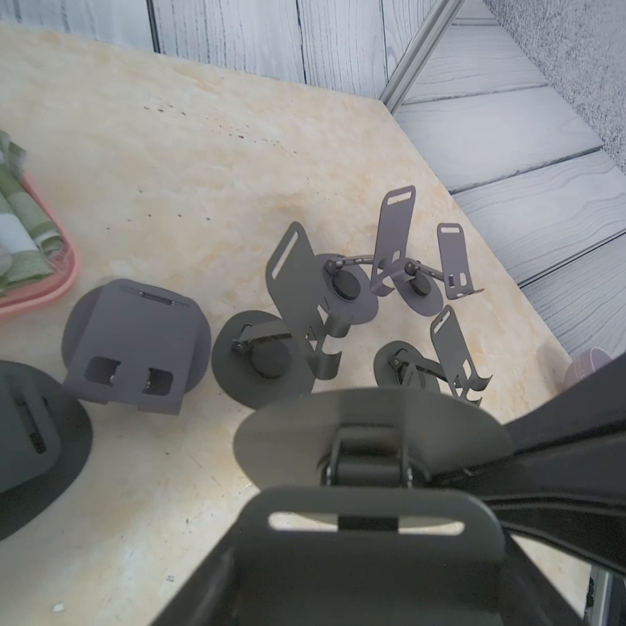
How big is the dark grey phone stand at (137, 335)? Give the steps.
True span ≈ 7.5 cm
Opposite edges: (126, 403), (146, 285)
Span in pixels = √((146 − 126)² + (403 − 285)²) = 120 px
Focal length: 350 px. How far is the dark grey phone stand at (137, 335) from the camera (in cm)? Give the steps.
Depth = focal length × true span / span in pixels = 350 × 7.5 / 120 = 21.9 cm
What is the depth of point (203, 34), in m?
0.410
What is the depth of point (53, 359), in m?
0.200
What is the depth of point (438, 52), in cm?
62.8
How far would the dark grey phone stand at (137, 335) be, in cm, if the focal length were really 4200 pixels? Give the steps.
Depth = focal length × true span / span in pixels = 4200 × 7.5 / 120 = 262.5 cm
